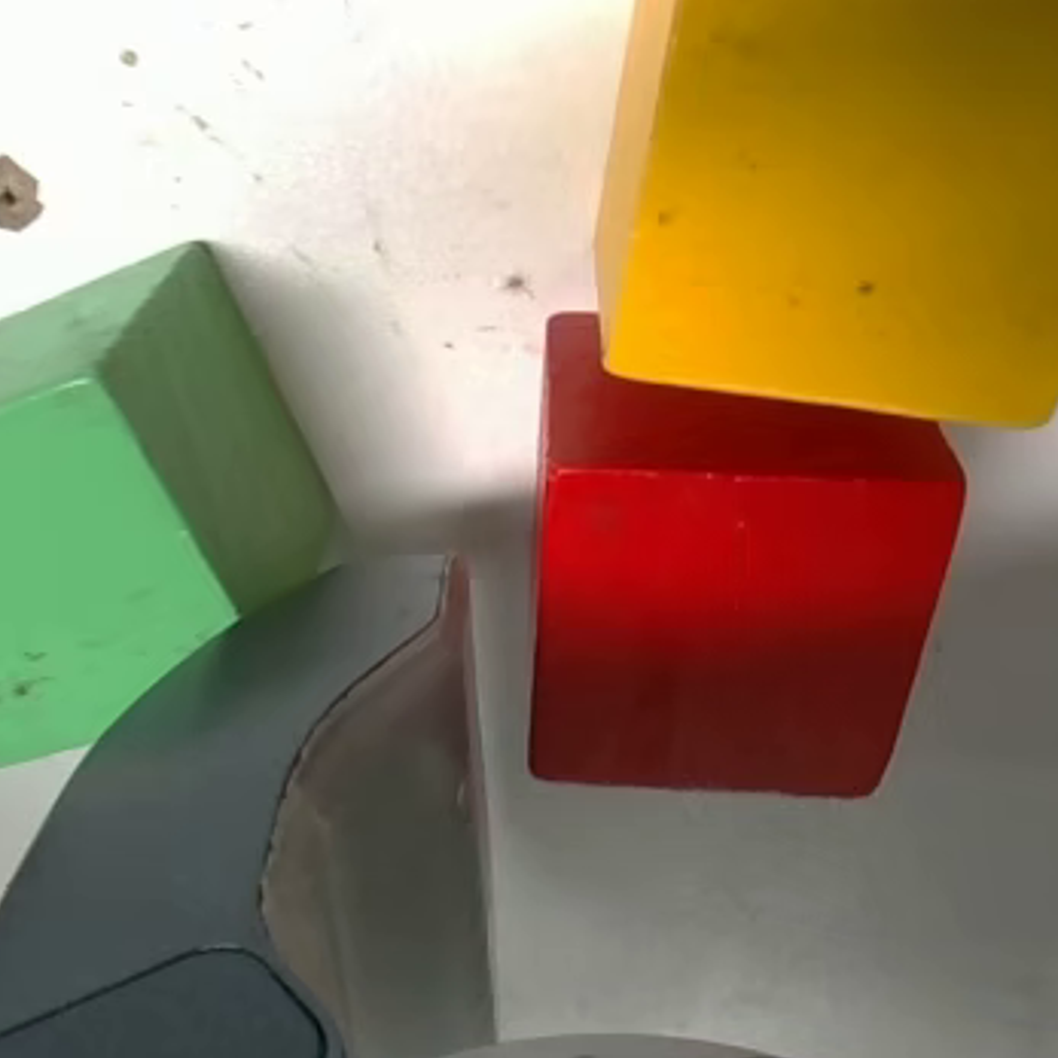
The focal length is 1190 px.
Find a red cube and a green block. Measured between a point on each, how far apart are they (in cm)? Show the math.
Red cube: pixel (745, 553), depth ≈ 11.5 cm
Green block: pixel (80, 486), depth ≈ 11.3 cm
Difference across the image ≈ 6.4 cm
Depth difference = 11.5 − 11.3 = 0.2 cm
Distance = √(difference across the image² + depth difference²) = √(6.4² + 0.2²) = 6.4 cm
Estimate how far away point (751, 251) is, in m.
0.098
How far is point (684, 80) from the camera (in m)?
0.091
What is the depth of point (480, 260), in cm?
14.0
